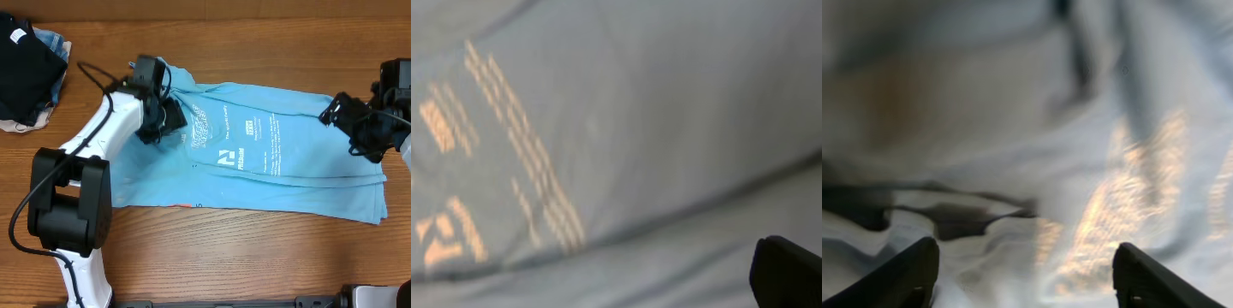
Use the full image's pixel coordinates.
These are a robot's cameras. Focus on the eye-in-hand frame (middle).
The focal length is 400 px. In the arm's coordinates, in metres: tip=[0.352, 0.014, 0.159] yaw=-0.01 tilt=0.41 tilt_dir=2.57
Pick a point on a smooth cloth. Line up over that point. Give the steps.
Smooth cloth: pixel (670, 76)
Going straight down, the gripper lands at: (662, 114)
Error right in the picture ≈ 0.004 m
Error up in the picture ≈ 0.023 m
Picture right, in the arm's axes = (cos(yaw), sin(yaw)) = (cos(-0.01), sin(-0.01)) = (1.000, -0.010)
Picture up, in the arm's axes = (-sin(yaw), cos(yaw)) = (0.010, 1.000)
Move = error right * picture right + error up * picture up = 0.004 * (1.000, -0.010) + 0.023 * (0.010, 1.000) = (0.004, 0.023) m
Target = tip + move = (0.352, 0.014) + (0.004, 0.023) = (0.356, 0.037) m
Distance to move = sqrt(0.004^2 + 0.023^2) = 0.023 m
Lined up to begin with (within 0.02 m)? 0.023 >= 0.02, so no
